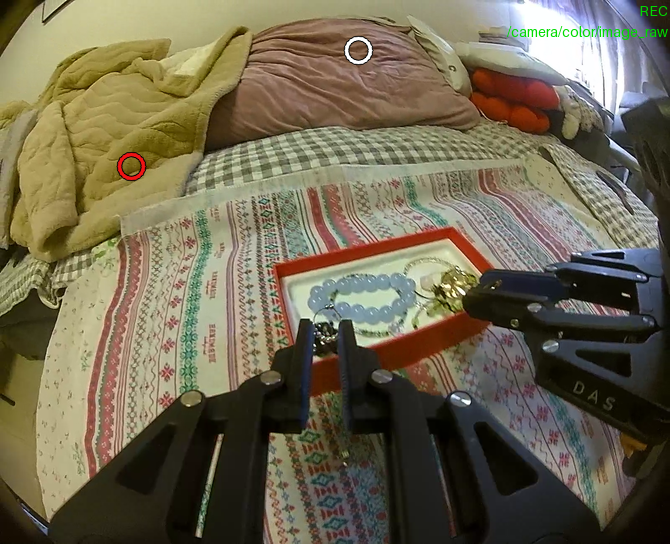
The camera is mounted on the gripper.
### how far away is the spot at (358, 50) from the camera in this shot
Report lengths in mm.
520

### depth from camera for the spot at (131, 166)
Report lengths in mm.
380

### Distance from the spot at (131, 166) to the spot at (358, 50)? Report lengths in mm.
633

